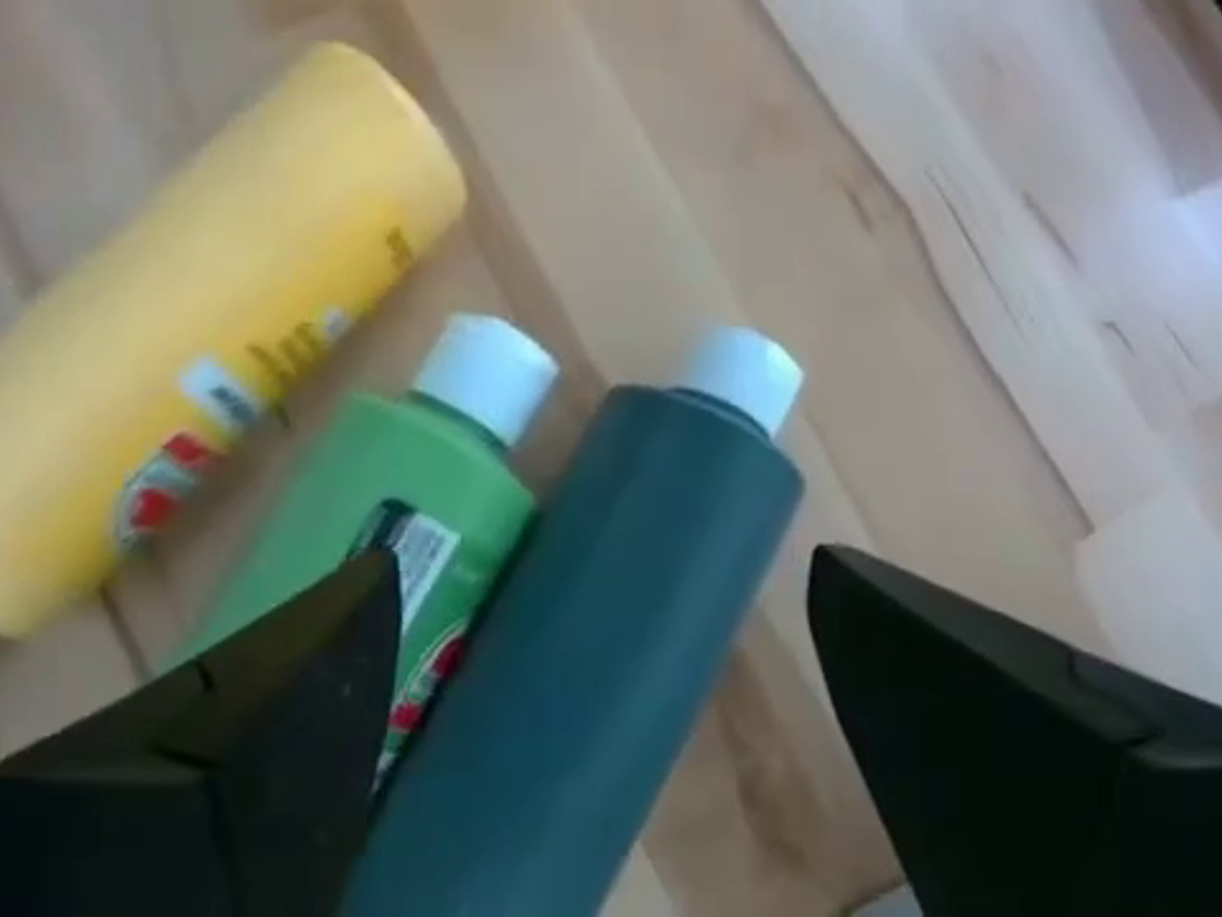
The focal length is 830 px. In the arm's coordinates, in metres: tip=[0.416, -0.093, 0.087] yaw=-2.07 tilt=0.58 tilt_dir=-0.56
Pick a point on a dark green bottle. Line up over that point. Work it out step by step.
Dark green bottle: pixel (546, 747)
Going straight down, the gripper lands at: (590, 606)
Error right in the picture ≈ -0.008 m
Error up in the picture ≈ -0.026 m
Picture right, in the arm's axes = (cos(yaw), sin(yaw)) = (cos(-2.07), sin(-2.07)) = (-0.479, -0.878)
Picture up, in the arm's axes = (-sin(yaw), cos(yaw)) = (0.878, -0.479)
Move = error right × picture right + error up × picture up = -0.008 × (-0.479, -0.878) + (-0.026) × (0.878, -0.479) = (-0.019, 0.019) m
Goal = tip + move = (0.416, -0.093) + (-0.019, 0.019) = (0.397, -0.074) m
Length of the move = √((-0.019)² + 0.019²) = 0.027 m
Already lined up (within 0.02 m)? 0.027 ≥ 0.02, so no
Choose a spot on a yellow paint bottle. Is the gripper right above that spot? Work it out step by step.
Yellow paint bottle: pixel (44, 467)
Going straight down, the gripper lands at: (590, 606)
Error right in the picture ≈ -0.103 m
Error up in the picture ≈ 0.025 m
Picture right, in the arm's axes = (cos(yaw), sin(yaw)) = (cos(-2.07), sin(-2.07)) = (-0.479, -0.878)
Picture up, in the arm's axes = (-sin(yaw), cos(yaw)) = (0.878, -0.479)
Move = error right × picture right + error up × picture up = -0.103 × (-0.479, -0.878) + 0.025 × (0.878, -0.479) = (0.071, 0.078) m
Goal = tip + move = (0.416, -0.093) + (0.071, 0.078) = (0.487, -0.015) m
Length of the move = √(0.071² + 0.078²) = 0.105 m
Lined up (within 0.02 m)? 0.105 ≥ 0.02, so no
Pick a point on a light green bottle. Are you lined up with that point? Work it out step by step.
Light green bottle: pixel (406, 485)
Going straight down, the gripper lands at: (590, 606)
Error right in the picture ≈ -0.036 m
Error up in the picture ≈ 0.022 m
Picture right, in the arm's axes = (cos(yaw), sin(yaw)) = (cos(-2.07), sin(-2.07)) = (-0.479, -0.878)
Picture up, in the arm's axes = (-sin(yaw), cos(yaw)) = (0.878, -0.479)
Move = error right × picture right + error up × picture up = -0.036 × (-0.479, -0.878) + 0.022 × (0.878, -0.479) = (0.037, 0.021) m
Goal = tip + move = (0.416, -0.093) + (0.037, 0.021) = (0.453, -0.072) m
Length of the move = √(0.037² + 0.021²) = 0.043 m
Lined up (within 0.02 m)? 0.043 ≥ 0.02, so no
